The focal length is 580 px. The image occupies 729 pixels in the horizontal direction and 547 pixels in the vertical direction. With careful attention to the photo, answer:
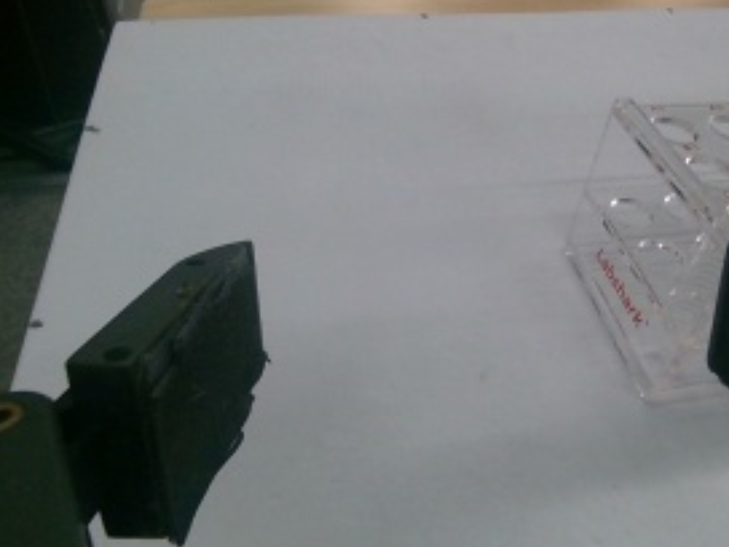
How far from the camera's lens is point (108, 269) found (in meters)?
0.238

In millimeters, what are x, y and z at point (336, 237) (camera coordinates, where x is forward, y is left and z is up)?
(251, 11, 15)

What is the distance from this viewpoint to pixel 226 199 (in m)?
0.267

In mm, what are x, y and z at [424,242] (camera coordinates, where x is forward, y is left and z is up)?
(250, -27, 13)

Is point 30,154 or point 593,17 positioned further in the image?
point 30,154

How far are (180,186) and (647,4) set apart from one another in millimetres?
445

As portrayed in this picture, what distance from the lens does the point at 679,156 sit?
0.561 ft

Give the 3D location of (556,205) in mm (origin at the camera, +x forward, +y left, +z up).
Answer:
(268, -91, 32)

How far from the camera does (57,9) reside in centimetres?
121.6

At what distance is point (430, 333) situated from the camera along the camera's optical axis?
216mm

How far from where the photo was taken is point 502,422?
19.1cm

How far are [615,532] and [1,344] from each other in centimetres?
108.7

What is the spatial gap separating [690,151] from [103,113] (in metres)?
0.278

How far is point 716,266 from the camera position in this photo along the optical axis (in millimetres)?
155

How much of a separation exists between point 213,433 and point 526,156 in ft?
0.823

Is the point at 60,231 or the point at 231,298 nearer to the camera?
the point at 231,298

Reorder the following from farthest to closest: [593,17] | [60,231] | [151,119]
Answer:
[593,17], [151,119], [60,231]

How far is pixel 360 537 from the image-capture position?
166mm

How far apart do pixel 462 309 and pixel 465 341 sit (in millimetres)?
16

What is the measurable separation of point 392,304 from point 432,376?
0.118ft

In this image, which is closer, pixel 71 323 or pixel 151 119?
pixel 71 323

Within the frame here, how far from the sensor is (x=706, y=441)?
185 mm

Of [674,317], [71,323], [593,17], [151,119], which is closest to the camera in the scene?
[674,317]
